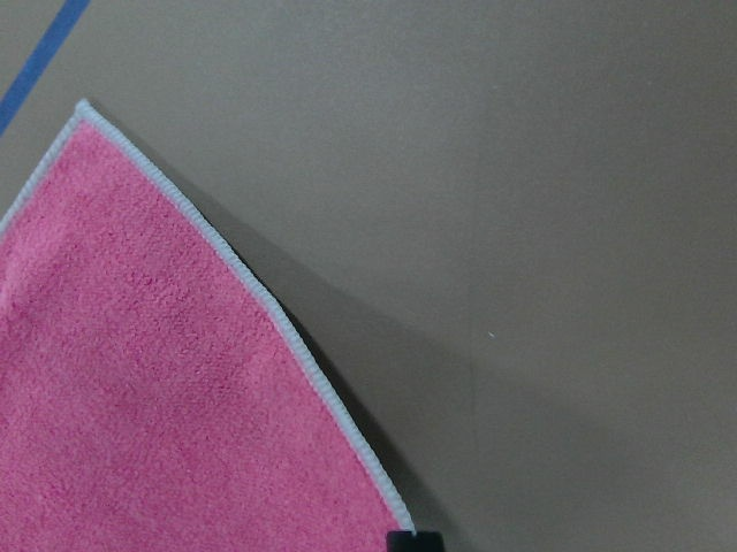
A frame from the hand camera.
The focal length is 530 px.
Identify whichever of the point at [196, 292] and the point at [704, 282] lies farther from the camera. the point at [196, 292]
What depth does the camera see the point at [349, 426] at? about 0.194 meters
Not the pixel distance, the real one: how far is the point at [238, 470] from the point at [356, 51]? about 0.171 meters
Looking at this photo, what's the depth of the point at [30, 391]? about 0.239 meters
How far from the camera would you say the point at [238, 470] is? about 0.209 meters
